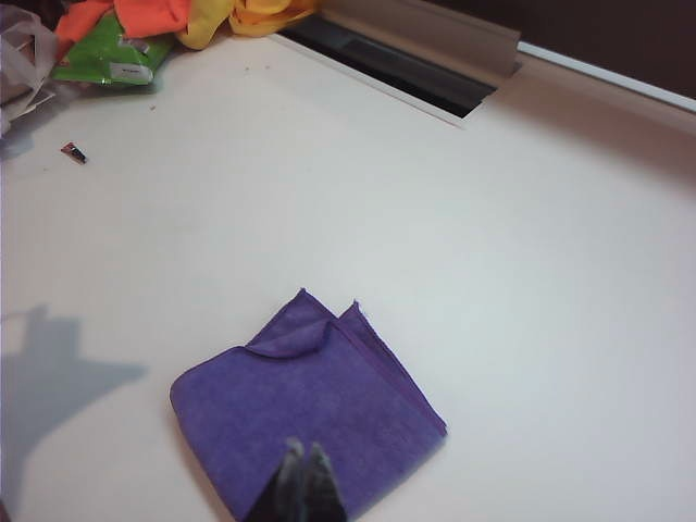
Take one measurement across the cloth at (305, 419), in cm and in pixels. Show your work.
True span ≈ 15.9 cm
Edge pixels: (214, 484), (394, 356)
Span in the image = √((394 − 214)² + (484 − 356)²) = 221 px
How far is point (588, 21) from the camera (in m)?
0.519
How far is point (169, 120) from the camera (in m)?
0.656
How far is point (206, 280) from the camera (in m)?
0.486
